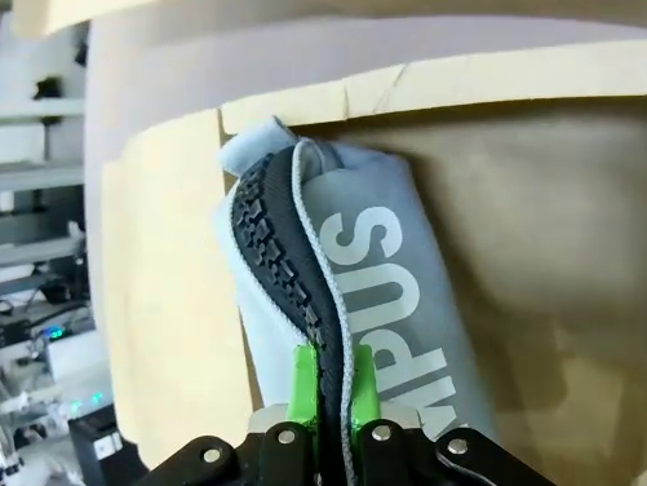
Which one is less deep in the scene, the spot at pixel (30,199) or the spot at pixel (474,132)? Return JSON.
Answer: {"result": "spot at pixel (474,132)"}
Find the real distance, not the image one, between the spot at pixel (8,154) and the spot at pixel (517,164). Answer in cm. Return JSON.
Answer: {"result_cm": 302.7}
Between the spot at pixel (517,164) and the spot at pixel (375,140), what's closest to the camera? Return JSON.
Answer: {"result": "spot at pixel (517,164)"}
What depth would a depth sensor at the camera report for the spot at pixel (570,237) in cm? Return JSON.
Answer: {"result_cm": 20.4}
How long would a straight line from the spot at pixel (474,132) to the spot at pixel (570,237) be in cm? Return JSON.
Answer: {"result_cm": 6.9}
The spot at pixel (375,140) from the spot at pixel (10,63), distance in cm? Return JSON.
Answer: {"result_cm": 326.7}
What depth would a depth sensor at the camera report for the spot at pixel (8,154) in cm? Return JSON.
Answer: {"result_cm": 241.0}
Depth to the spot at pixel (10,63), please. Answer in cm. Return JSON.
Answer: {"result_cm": 249.0}
